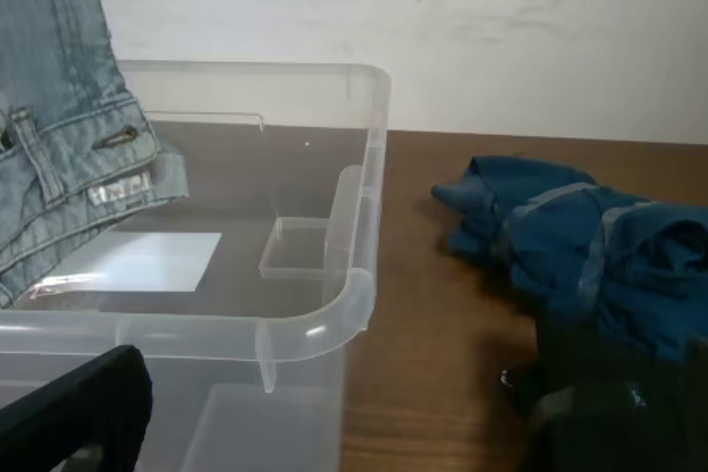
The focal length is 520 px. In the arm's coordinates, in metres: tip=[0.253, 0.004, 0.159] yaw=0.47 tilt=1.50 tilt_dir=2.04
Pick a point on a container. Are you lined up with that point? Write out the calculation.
Container: pixel (276, 125)
Spot straight below the gripper: below the picture
Gap right in the picture ≈ -0.092 m
Gap up in the picture ≈ 0.306 m
Picture right, in the arm's axes = (cos(yaw), sin(yaw)) = (cos(0.47), sin(0.47)) = (0.892, 0.453)
Picture up, in the arm's axes = (-sin(yaw), cos(yaw)) = (-0.453, 0.892)
Move = gap right × picture right + gap up × picture up = -0.092 × (0.892, 0.453) + 0.306 × (-0.453, 0.892) = (-0.221, 0.231) m
New position = tip + move = (0.253, 0.004) + (-0.221, 0.231) = (0.032, 0.235) m
Distance to move = √((-0.221)² + 0.231²) = 0.320 m
Lined up (within 0.02 m)? 0.320 ≥ 0.02, so no
